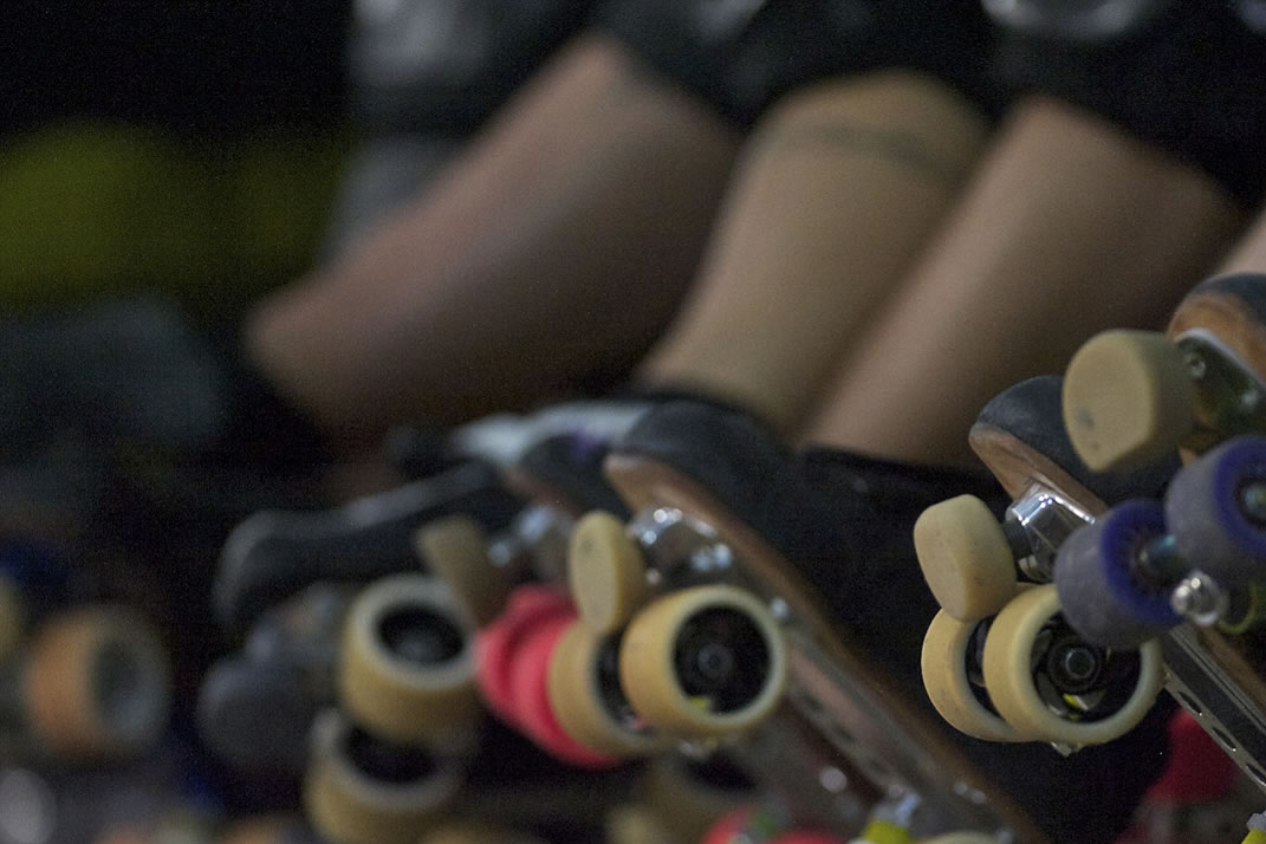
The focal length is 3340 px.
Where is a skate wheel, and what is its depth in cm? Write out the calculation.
Location: (1065, 675)
Endpoints: (988, 638), (1146, 714)
Size in the image = √((1146 - 988)² + (714 - 638)²) = 175 px
Physical size ≈ 6.1 cm
Distance from the camera = focal length · physical size / size in the image = 3340 · 6.1 / 175 = 116.4 cm
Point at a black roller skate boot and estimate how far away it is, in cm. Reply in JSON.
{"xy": [848, 670], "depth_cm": 133.7}
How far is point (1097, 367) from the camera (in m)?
1.042
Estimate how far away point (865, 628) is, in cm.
132.3
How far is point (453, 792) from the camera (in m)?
1.822
